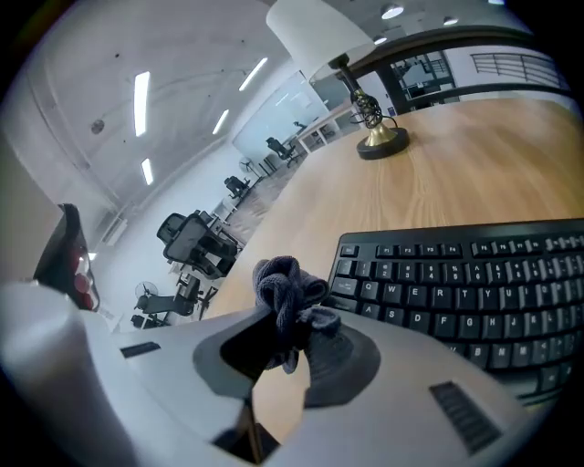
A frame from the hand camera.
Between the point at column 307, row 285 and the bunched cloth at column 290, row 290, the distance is 1.4cm.
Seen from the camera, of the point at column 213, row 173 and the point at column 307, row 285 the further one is the point at column 213, row 173.
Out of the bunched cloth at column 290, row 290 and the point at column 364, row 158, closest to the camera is the bunched cloth at column 290, row 290.
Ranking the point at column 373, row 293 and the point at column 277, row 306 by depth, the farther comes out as the point at column 373, row 293.
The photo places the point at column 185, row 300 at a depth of 145.9cm.
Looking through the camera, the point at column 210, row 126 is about 407.4cm away.
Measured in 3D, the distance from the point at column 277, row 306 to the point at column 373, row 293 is 7.8cm.
